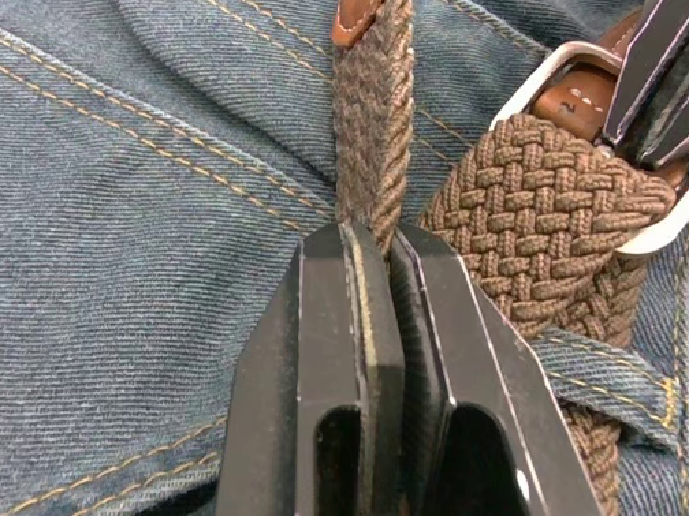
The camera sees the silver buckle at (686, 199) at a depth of 3.8 inches.
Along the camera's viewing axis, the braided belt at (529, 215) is 3.6 inches out.
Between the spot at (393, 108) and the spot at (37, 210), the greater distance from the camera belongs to the spot at (37, 210).
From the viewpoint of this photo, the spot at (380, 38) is 3.6 inches away.
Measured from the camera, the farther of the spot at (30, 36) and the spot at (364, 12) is the spot at (30, 36).
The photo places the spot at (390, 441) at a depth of 2.5 inches.
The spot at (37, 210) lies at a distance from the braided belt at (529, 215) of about 3.7 inches.
